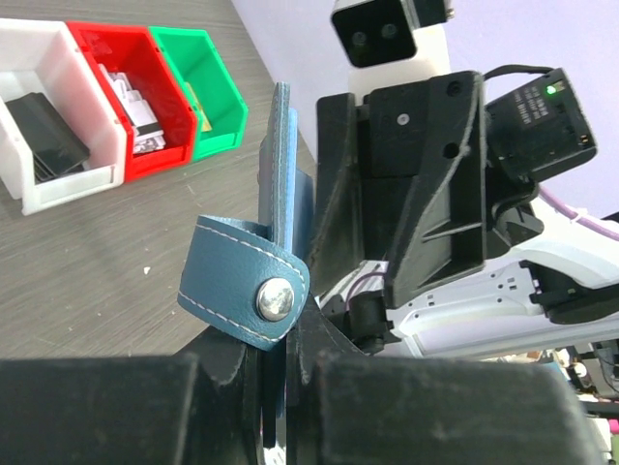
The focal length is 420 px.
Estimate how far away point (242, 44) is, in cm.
86.7
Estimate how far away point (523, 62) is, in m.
0.695
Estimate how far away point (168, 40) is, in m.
0.597
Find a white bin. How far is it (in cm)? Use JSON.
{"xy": [14, 57], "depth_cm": 45.3}
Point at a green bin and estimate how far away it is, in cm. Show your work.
Location: (186, 44)
Edges: (185, 29), (224, 150)
Size in pixels = √((224 − 185)² + (150 − 29)²) = 127 px
Physical size ≈ 18.3 cm
Depth = focal length × physical size ÷ size in pixels = 420 × 18.3 ÷ 127 = 60.5 cm
